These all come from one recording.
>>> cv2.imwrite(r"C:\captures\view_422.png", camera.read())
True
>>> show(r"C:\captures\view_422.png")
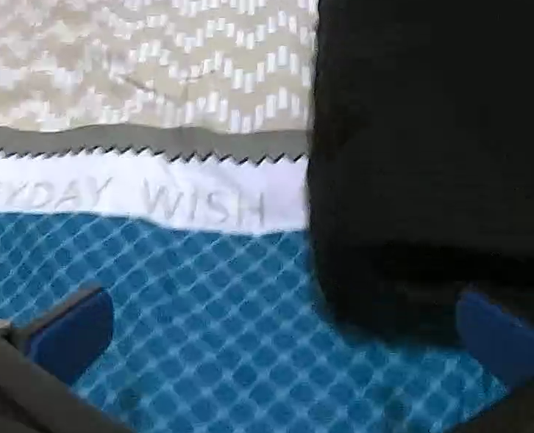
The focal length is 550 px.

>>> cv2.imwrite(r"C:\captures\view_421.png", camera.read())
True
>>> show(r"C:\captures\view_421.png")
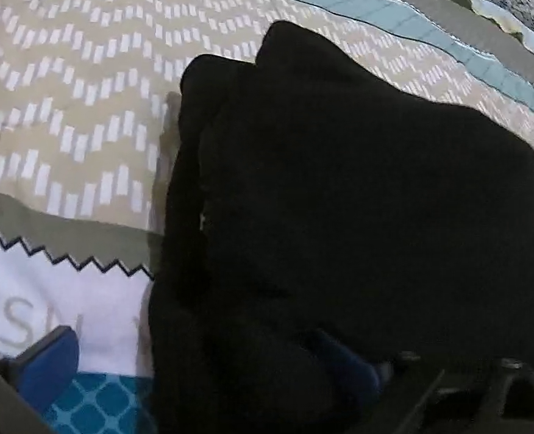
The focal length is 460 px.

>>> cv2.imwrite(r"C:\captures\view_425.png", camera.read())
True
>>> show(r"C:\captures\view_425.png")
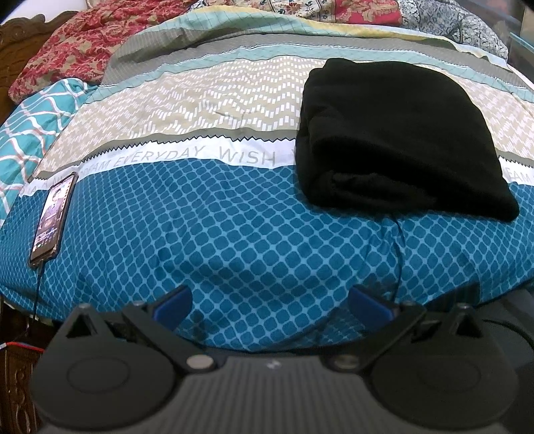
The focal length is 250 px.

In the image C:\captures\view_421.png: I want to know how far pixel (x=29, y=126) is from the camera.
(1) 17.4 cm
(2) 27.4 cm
1
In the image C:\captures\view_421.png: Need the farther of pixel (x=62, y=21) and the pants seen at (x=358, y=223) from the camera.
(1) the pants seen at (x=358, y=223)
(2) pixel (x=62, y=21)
2
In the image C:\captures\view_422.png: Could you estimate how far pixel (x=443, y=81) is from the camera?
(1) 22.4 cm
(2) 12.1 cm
1
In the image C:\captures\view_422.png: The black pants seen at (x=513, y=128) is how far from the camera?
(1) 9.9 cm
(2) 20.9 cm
2
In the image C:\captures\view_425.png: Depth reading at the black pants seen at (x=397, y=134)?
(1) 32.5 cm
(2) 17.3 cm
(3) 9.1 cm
2
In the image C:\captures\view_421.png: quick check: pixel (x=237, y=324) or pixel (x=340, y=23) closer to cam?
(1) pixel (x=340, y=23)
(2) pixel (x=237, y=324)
2
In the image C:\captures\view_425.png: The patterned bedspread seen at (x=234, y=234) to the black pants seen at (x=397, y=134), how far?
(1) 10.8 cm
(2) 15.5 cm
2
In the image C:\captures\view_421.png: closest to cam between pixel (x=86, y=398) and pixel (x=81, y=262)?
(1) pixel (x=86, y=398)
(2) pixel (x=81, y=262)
1
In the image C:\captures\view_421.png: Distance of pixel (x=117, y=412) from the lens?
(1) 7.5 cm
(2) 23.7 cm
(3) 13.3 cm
3
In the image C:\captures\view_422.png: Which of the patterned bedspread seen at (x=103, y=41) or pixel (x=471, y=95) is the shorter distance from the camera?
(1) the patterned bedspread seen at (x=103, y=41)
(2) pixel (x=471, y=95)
2
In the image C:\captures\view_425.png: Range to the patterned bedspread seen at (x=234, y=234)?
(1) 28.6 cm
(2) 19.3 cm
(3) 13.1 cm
2
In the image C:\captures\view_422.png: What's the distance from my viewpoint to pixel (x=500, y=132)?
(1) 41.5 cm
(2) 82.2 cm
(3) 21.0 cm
3
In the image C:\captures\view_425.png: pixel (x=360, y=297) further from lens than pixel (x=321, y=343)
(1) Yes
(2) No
2
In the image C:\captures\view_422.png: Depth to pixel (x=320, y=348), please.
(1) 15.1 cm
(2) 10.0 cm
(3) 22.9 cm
3
